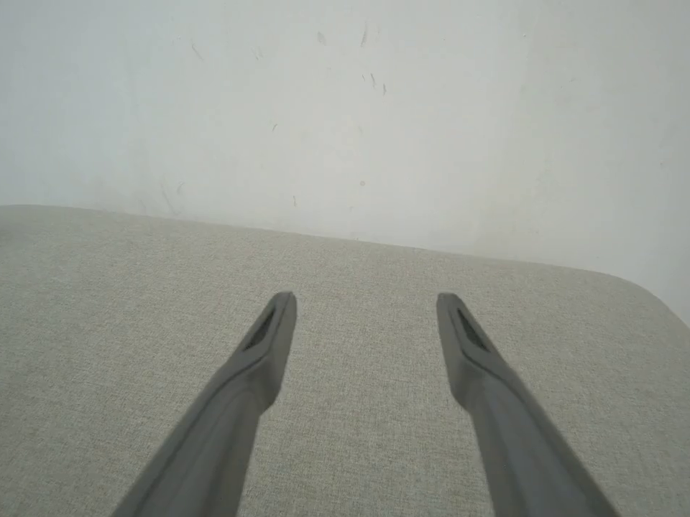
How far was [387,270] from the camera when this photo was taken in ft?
1.440

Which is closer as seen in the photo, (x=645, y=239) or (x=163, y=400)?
(x=163, y=400)

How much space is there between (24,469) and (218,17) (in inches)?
23.16

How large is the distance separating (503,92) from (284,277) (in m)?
0.418

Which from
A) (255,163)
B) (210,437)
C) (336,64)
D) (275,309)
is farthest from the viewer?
(255,163)

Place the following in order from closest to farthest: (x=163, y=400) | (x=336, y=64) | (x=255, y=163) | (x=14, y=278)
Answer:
1. (x=163, y=400)
2. (x=14, y=278)
3. (x=336, y=64)
4. (x=255, y=163)

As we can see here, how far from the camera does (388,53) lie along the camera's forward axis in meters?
0.515

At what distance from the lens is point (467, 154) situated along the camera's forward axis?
22.27 inches

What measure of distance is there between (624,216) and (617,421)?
0.440 m

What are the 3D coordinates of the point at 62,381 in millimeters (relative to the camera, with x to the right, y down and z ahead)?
(-218, 95, 280)

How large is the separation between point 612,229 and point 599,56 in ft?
0.926

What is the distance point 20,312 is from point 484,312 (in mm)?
457

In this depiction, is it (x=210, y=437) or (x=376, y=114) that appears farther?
(x=376, y=114)

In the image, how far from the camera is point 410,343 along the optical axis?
0.323 m

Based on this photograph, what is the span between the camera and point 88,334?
0.319 meters

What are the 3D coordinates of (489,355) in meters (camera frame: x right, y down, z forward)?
(0.033, 0.022, 0.078)

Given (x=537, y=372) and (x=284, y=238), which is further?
(x=284, y=238)

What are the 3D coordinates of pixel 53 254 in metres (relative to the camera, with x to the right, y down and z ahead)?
(-0.352, -0.005, 0.441)

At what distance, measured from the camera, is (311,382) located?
0.284 meters

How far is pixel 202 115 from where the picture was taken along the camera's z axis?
0.625 meters

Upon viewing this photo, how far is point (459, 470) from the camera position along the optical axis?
0.230m

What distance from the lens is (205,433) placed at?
69 mm

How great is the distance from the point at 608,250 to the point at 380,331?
0.515 metres
